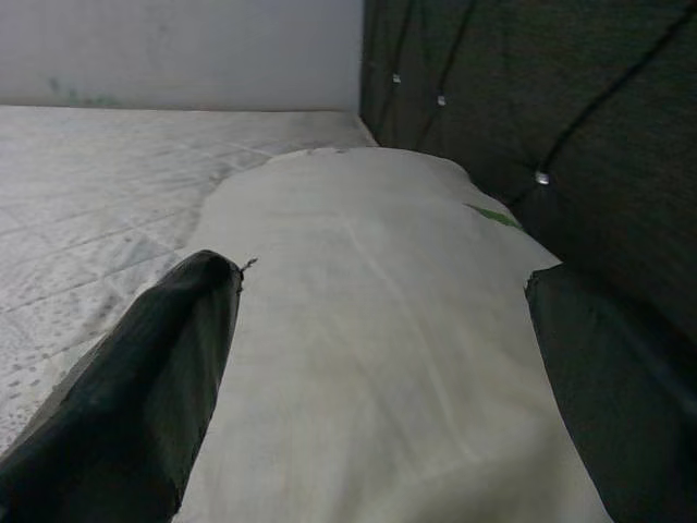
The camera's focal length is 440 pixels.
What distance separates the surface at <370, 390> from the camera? The surface at <370, 390> sits about 7.4 in away.
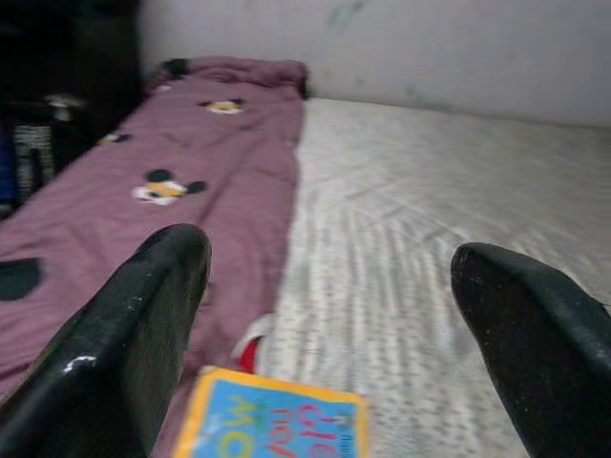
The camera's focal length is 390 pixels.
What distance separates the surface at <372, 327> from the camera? The surface at <372, 327> sits about 21.0 in away.
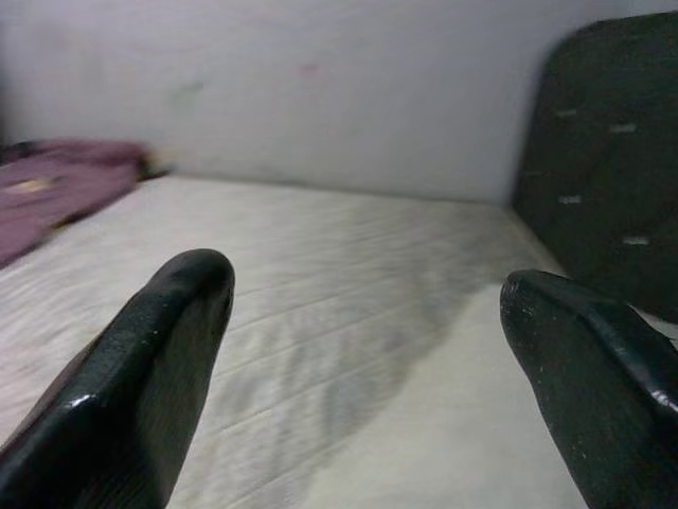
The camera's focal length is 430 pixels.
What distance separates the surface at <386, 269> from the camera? The surface at <386, 269> sits about 39.0 in away.
